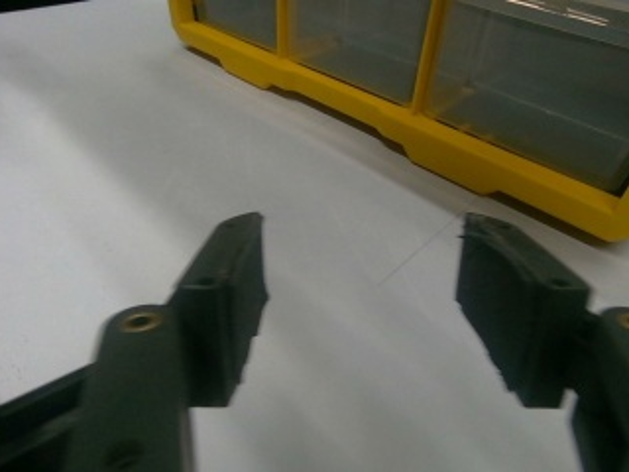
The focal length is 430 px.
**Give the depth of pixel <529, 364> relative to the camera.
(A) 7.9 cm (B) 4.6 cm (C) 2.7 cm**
(A) 7.9 cm

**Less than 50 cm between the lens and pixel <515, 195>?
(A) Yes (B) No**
(A) Yes

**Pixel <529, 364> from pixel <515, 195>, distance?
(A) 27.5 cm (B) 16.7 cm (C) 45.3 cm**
(B) 16.7 cm

